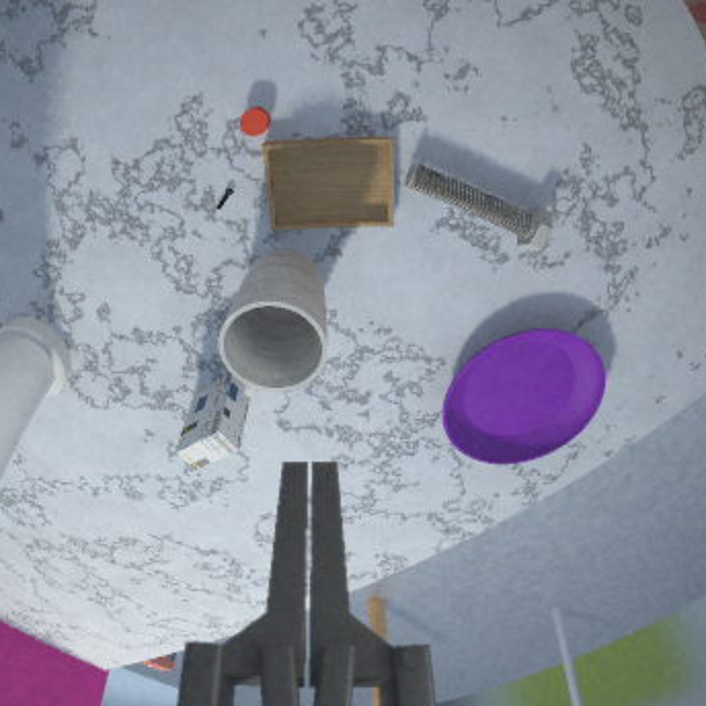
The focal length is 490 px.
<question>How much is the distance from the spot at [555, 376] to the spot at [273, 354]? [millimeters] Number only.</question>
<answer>272</answer>
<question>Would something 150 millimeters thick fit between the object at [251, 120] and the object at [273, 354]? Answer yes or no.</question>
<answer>no</answer>
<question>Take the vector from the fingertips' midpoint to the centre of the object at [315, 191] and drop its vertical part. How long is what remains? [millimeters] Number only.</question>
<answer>5</answer>
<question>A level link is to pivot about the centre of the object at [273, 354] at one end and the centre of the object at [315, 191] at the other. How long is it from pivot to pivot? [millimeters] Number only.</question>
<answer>94</answer>
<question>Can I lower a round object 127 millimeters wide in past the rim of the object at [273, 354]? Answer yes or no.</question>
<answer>no</answer>
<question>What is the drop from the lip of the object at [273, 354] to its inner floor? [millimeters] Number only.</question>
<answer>87</answer>
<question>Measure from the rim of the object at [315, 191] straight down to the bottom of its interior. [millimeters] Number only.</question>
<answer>11</answer>
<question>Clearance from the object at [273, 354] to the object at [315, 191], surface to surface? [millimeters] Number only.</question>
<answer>20</answer>
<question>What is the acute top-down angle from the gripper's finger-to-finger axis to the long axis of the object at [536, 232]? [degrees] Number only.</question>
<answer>18</answer>
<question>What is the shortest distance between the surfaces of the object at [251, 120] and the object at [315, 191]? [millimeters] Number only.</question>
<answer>8</answer>
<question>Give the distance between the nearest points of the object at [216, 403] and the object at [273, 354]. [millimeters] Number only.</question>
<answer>34</answer>
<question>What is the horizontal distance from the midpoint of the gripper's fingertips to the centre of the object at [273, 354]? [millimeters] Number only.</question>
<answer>89</answer>
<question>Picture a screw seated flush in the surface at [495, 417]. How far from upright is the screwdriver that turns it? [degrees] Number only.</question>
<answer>0</answer>
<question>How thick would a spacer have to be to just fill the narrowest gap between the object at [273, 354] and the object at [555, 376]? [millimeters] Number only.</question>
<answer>133</answer>
